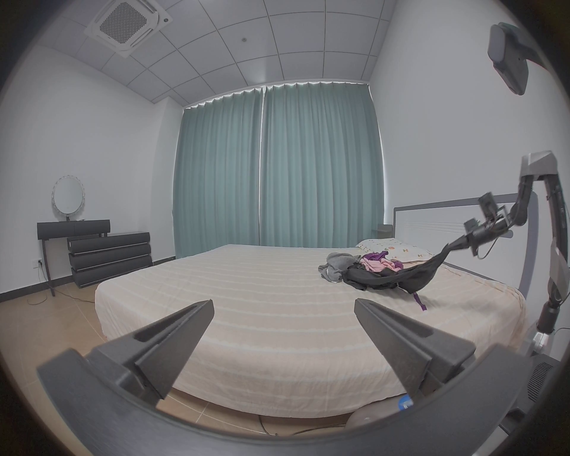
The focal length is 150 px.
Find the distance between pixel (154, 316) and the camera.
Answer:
Around 1.2 feet.
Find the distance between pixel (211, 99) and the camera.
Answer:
Around 6.9 feet.
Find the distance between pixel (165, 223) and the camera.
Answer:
Around 7.2 feet.
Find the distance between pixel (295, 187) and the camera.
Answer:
Around 6.6 feet.
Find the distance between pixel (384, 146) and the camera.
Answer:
Around 5.5 feet.
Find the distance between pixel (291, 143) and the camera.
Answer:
Around 6.5 feet.
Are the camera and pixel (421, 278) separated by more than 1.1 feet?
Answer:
Yes.
